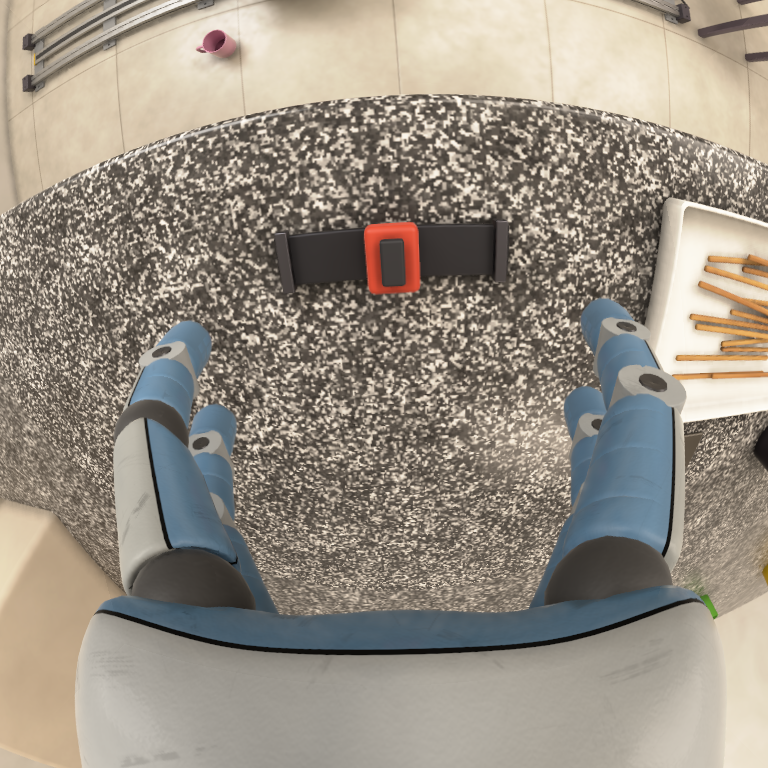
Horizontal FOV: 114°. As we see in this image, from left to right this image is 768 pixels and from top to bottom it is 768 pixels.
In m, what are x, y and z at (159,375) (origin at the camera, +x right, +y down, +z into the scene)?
(-0.060, -0.002, 0.091)

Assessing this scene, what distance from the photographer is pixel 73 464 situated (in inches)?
20.59

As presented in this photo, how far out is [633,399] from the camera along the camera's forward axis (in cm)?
6.7

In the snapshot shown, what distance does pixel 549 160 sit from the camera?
0.959 ft

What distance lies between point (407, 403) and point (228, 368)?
210mm

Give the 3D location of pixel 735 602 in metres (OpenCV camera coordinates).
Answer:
(1.593, 0.990, 1.010)

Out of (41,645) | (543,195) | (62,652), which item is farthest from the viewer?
(62,652)

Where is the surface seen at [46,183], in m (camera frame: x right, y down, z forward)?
(-1.417, -0.842, 1.009)

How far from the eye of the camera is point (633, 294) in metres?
0.357

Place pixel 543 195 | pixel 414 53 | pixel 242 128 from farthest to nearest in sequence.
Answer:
pixel 414 53 > pixel 543 195 > pixel 242 128

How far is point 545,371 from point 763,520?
0.974 meters

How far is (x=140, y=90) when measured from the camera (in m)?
0.879

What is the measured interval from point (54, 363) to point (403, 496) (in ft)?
1.803

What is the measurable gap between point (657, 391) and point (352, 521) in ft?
1.762

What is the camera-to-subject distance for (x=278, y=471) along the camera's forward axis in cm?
50.0

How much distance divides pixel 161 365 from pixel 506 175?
12.94 inches

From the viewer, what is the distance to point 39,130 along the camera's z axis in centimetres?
87.7

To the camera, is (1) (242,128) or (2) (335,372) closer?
(1) (242,128)

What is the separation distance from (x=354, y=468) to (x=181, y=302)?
0.295 meters

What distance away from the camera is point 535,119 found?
0.272 meters

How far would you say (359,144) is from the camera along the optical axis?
0.293m

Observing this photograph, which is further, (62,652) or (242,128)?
(62,652)

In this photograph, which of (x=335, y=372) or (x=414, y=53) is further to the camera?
(x=414, y=53)
